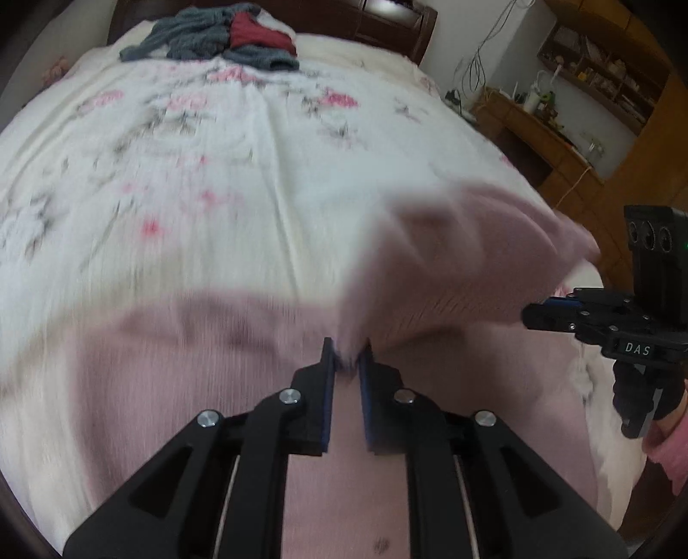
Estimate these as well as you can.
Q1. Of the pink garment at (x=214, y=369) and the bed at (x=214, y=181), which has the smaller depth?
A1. the pink garment

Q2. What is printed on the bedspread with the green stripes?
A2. It isn't green-striped; it's whitish with pink flowers.

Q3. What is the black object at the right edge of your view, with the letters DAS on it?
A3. Another hand-held gripper device.

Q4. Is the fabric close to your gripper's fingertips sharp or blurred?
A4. Blurred, apparently by motion.

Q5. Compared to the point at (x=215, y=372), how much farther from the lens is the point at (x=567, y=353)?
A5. 9.9 centimeters

